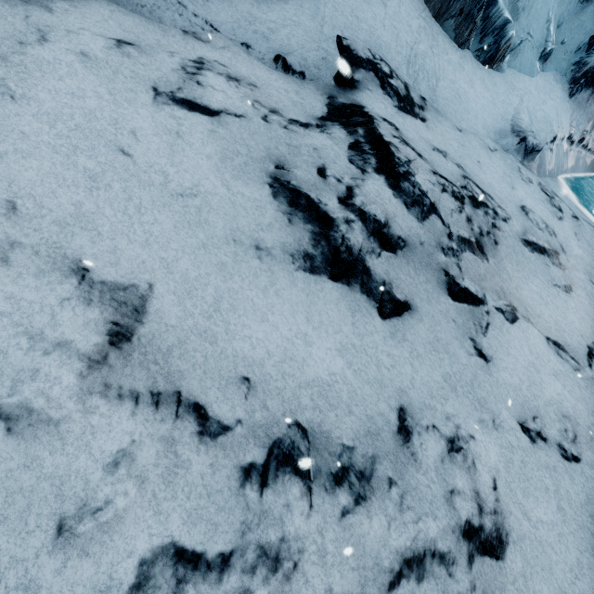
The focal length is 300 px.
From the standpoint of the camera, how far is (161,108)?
423cm

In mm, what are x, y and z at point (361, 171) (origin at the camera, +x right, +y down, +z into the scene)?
(1089, -2124, 5016)

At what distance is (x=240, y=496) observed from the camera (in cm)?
235

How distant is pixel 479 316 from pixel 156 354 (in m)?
4.59

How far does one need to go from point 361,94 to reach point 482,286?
191 inches

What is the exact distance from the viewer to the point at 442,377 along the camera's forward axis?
3918 millimetres

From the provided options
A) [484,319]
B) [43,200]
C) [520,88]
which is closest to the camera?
[43,200]

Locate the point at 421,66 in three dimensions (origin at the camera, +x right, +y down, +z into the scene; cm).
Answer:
(343, -633, 816)

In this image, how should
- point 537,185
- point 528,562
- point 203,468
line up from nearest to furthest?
point 203,468, point 528,562, point 537,185

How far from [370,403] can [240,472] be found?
161 centimetres

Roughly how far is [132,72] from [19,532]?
5.41 m

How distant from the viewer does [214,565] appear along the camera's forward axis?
81.6 inches

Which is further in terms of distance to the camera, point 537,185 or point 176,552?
point 537,185

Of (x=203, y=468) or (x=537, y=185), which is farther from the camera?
(x=537, y=185)

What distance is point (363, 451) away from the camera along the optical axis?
3.00m

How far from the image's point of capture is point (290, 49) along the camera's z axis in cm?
630

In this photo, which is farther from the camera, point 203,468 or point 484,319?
point 484,319

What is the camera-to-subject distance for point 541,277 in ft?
20.5

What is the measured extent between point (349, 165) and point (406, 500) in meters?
4.69

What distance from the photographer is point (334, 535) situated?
2467 millimetres

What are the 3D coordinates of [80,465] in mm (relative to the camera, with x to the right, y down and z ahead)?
(-1525, 1185, 2090)

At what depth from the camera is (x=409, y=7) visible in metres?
8.24

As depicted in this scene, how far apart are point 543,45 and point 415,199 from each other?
11196 mm
